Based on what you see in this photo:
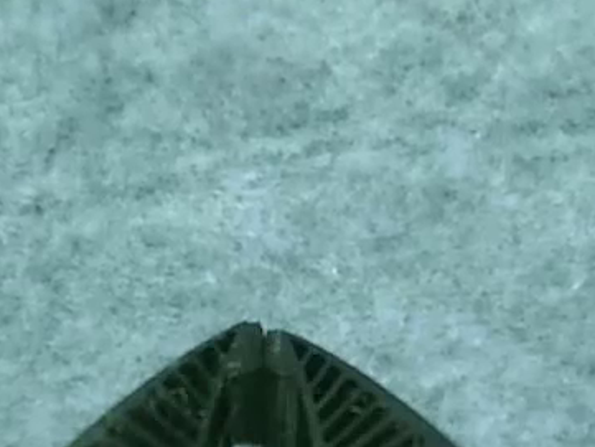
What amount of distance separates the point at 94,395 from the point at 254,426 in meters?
0.033

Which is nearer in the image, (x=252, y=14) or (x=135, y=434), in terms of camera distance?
(x=135, y=434)

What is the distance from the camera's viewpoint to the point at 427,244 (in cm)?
12.8

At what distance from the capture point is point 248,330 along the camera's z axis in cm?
11.9

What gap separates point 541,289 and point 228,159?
0.193ft

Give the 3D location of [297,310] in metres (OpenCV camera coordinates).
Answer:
(0.000, 0.015, 0.129)

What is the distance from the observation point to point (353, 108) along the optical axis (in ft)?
0.432

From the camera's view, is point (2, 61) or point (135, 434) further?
point (2, 61)

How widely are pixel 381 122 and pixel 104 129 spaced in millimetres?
50

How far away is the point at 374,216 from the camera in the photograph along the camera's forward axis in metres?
0.129

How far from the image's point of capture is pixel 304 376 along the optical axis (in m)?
0.108

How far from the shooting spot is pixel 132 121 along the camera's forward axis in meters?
0.135

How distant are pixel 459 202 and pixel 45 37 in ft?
0.267

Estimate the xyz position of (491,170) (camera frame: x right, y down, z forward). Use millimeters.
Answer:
(34, -9, 128)

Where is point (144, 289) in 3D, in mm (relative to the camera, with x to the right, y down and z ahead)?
(-27, 12, 132)

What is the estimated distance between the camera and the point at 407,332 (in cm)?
12.6

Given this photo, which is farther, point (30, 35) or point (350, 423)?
point (30, 35)

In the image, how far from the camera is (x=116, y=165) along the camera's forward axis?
0.443ft

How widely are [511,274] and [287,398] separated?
0.045 m

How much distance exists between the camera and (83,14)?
0.454ft

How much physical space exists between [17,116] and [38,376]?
0.154ft
